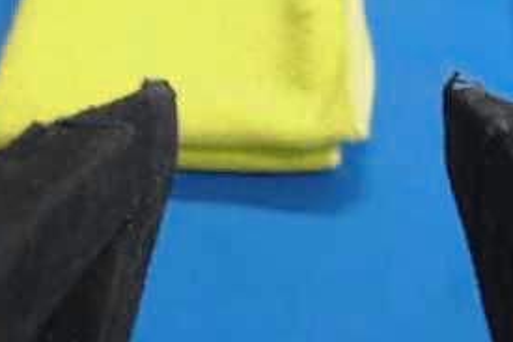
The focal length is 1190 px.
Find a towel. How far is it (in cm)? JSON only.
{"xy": [234, 4], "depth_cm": 50.1}
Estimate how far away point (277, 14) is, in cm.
49.2
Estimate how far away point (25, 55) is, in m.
0.483
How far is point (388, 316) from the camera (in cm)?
41.5
